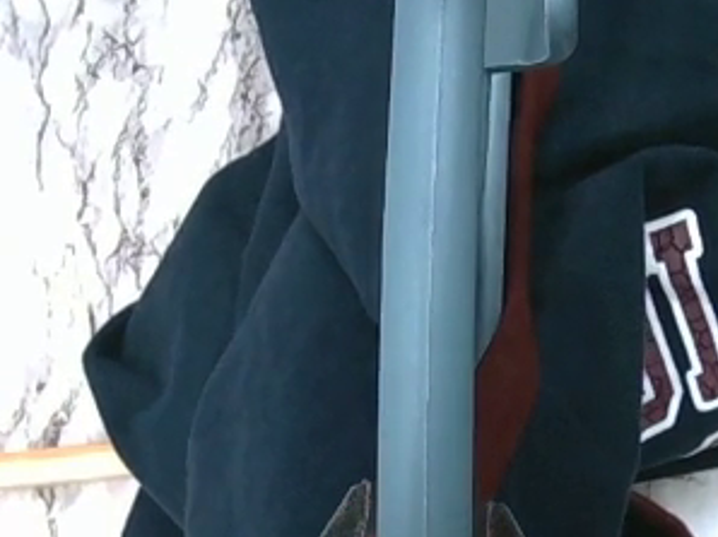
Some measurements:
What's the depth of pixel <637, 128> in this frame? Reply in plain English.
In this image, the depth of pixel <637, 128> is roughly 257 millimetres.
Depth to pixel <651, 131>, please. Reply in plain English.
The camera depth at pixel <651, 131> is 257 millimetres.
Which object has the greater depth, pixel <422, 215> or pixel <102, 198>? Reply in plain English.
Of the pair pixel <422, 215> and pixel <102, 198>, the one farther out is pixel <102, 198>.
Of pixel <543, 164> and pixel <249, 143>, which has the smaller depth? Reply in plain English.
Weighing pixel <543, 164> against pixel <249, 143> for camera distance, the nearer is pixel <543, 164>.
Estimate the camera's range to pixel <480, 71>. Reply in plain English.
Pixel <480, 71> appears at a camera distance of 108 millimetres.
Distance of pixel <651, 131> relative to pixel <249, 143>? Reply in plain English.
A straight line from pixel <249, 143> to pixel <651, 131> would be 179 millimetres long.
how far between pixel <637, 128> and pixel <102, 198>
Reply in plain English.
A straight line from pixel <637, 128> to pixel <102, 198> would be 228 millimetres long.
